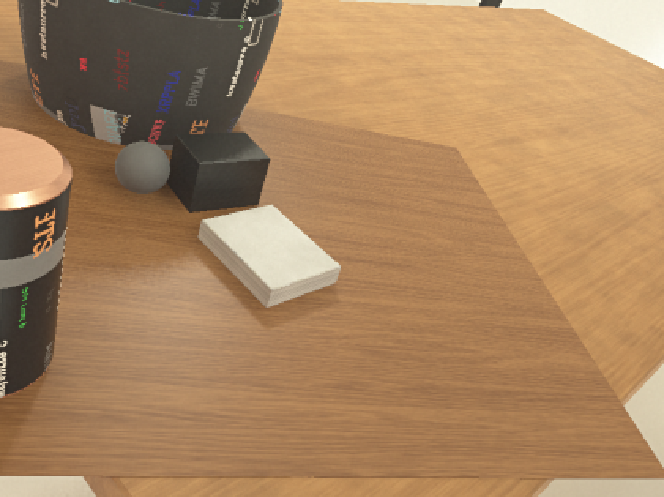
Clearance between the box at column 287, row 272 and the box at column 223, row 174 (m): 0.022
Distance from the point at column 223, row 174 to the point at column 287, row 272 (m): 0.102
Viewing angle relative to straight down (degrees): 57
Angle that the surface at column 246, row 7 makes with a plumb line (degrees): 4
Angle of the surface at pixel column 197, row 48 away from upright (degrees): 3
